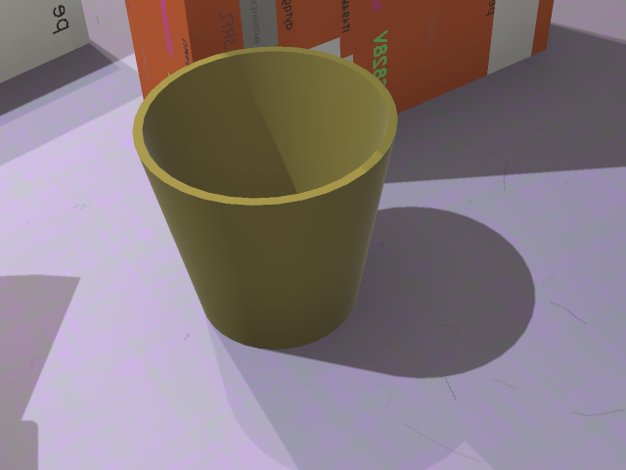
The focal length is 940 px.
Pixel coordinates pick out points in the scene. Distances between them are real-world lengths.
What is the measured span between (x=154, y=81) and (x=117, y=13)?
124 millimetres

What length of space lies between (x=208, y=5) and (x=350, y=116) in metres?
0.065

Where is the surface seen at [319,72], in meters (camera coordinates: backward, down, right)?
(-0.319, -0.055, 0.002)

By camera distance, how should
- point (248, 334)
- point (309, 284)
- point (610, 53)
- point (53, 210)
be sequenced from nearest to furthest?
point (309, 284), point (248, 334), point (53, 210), point (610, 53)

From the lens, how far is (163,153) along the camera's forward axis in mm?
308

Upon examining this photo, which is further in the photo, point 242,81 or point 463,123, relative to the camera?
point 463,123

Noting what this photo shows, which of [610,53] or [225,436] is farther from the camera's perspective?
[610,53]

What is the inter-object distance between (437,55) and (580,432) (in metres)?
0.185

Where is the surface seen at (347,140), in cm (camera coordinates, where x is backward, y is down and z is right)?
(-32.4, -3.3, 1.2)

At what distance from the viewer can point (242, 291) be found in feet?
0.975

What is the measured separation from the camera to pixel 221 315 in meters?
0.317

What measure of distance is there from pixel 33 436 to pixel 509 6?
10.64 inches

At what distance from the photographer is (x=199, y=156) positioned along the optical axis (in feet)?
1.073

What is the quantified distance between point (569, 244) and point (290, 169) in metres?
0.110

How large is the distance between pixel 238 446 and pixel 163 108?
0.111 meters

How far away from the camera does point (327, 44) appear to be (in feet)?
1.219

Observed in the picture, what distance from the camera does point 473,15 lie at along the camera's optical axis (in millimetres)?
410

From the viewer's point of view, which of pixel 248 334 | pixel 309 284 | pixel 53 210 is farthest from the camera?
pixel 53 210

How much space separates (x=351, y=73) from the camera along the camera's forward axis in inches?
12.22

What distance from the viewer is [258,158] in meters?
0.341

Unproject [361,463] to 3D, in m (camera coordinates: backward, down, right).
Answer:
(-0.289, 0.070, 0.015)

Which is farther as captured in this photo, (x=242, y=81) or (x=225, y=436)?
(x=242, y=81)

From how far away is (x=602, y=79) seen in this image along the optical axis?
17.10 inches
